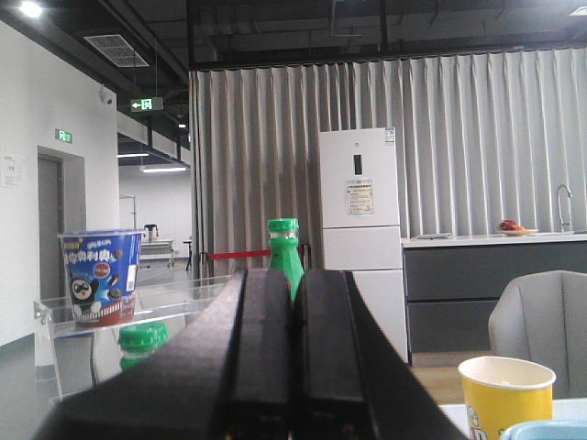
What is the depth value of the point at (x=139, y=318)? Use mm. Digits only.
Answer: 536
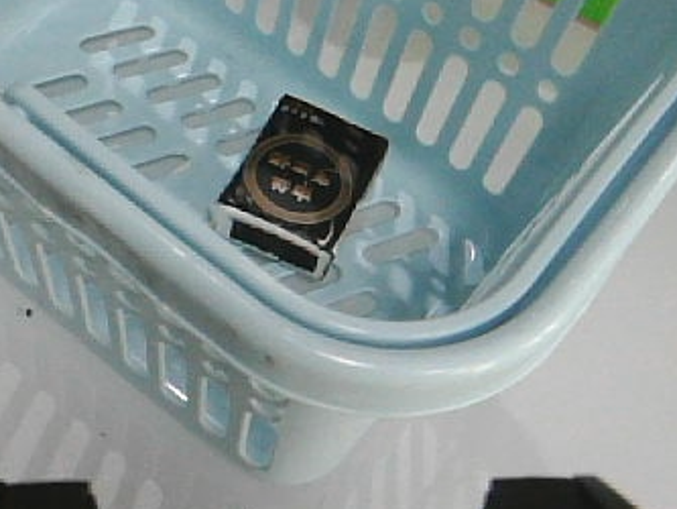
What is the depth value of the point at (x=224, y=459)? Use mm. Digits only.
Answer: 396
